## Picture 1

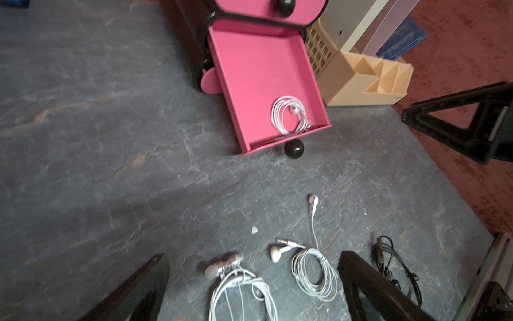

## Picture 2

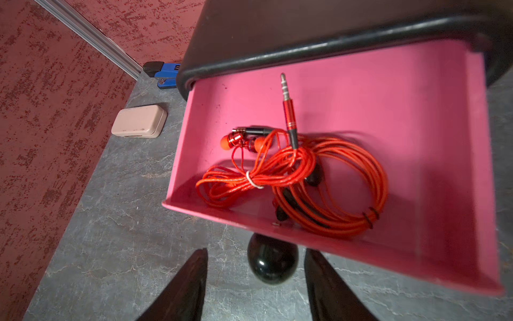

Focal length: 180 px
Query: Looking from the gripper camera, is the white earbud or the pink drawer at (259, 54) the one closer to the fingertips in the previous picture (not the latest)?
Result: the white earbud
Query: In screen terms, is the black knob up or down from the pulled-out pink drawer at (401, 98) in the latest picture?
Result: down
